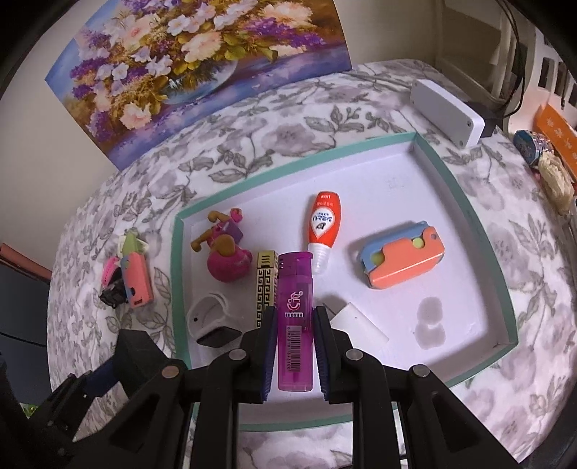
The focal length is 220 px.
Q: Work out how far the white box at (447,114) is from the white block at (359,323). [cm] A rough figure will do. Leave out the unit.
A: 27
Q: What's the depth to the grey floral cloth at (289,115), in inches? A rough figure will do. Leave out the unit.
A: 11
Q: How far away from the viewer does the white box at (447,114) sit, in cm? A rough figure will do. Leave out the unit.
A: 18
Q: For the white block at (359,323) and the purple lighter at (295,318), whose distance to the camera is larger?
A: white block
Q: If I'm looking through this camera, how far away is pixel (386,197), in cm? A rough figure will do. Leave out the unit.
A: 20
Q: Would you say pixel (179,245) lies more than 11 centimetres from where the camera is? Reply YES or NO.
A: YES
